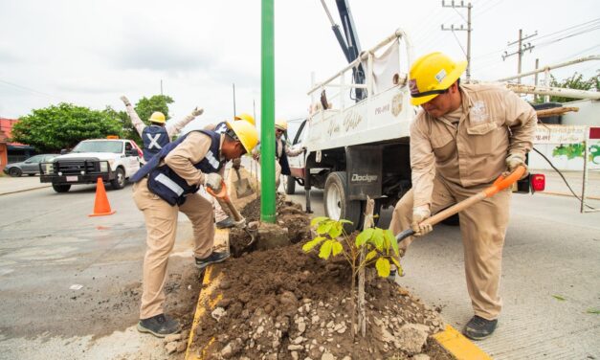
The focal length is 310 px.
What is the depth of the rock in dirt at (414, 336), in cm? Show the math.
Endpoints: (396, 335), (429, 335)
Actual span ≈ 20.1 cm
Span in pixels = 429 - 396 = 33 px
Distance from the camera = focal length × actual span / span in pixels = 310 × 20.1 / 33 = 188.8 cm
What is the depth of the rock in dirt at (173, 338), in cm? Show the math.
Endpoints: (163, 339), (181, 335)
Actual span ≈ 12.8 cm
Span in pixels = √((181 - 163)² + (339 - 335)²) = 18 px
Distance from the camera = focal length × actual span / span in pixels = 310 × 12.8 / 18 = 220.4 cm
